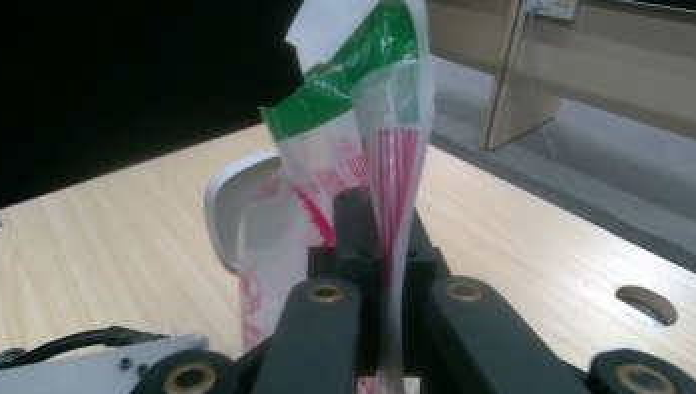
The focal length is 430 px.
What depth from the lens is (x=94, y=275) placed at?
42.4 centimetres

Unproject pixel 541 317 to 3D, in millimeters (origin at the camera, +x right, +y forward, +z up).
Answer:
(178, 407, -111)

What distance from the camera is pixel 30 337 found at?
0.362m

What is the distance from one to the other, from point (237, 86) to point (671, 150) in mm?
1987

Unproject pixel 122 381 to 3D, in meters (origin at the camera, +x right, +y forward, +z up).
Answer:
(-0.088, 0.164, -0.072)

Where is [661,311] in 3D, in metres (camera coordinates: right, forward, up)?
(0.295, 0.421, -0.108)

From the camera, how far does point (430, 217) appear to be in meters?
0.522

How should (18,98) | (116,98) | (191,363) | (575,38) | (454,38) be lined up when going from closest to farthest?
(191,363) → (18,98) → (116,98) → (575,38) → (454,38)

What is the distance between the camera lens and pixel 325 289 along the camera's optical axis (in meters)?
0.074

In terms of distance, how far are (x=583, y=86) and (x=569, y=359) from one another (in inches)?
56.97

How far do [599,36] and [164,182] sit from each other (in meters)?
1.476

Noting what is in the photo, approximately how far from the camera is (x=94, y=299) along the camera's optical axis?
399mm

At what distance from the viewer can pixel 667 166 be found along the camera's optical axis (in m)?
1.866

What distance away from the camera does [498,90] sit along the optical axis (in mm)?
1746

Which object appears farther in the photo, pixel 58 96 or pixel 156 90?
pixel 156 90

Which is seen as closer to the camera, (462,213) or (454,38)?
(462,213)

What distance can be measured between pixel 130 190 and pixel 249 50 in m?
0.461

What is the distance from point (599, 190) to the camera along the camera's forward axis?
170.8 cm

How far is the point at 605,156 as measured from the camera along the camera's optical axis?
192.0cm

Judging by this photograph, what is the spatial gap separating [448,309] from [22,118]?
0.819m

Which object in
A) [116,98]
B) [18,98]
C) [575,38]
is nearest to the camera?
[18,98]

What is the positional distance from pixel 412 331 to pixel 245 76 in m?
0.902

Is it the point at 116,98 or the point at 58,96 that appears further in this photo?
the point at 116,98
